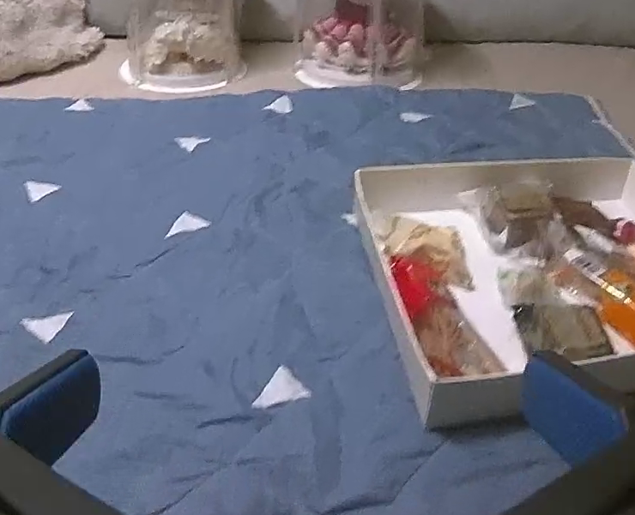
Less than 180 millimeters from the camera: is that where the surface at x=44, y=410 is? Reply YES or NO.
YES
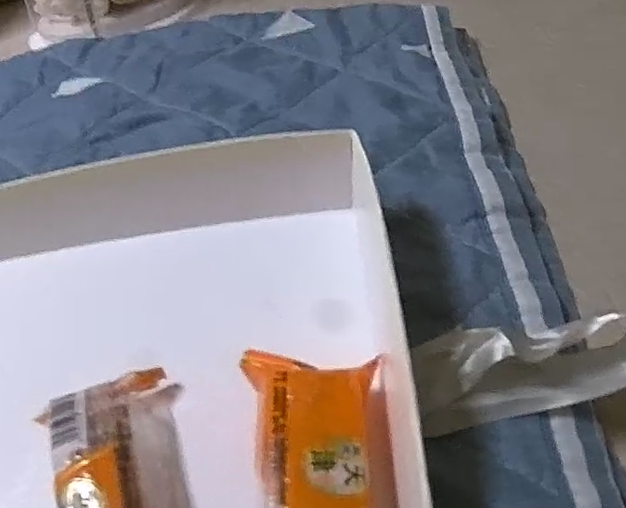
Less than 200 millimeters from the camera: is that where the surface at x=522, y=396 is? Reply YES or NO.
NO
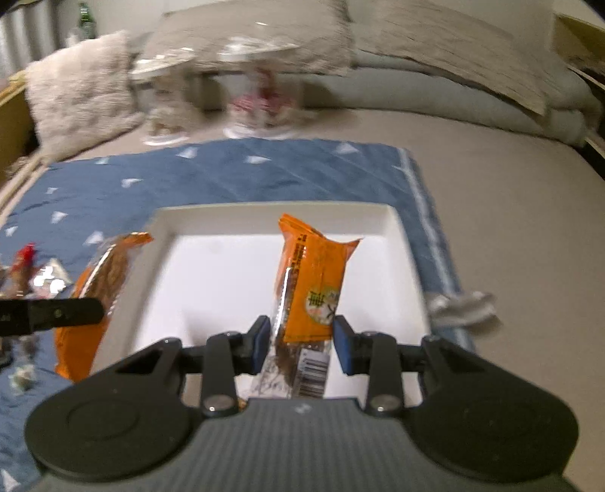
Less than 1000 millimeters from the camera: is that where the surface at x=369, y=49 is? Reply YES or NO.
YES
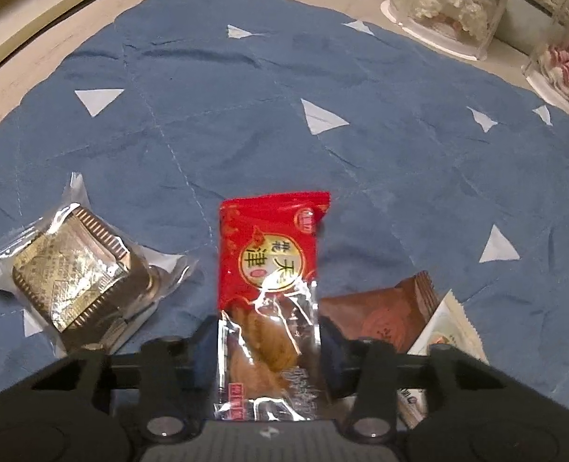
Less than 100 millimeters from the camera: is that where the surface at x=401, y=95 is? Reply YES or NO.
NO
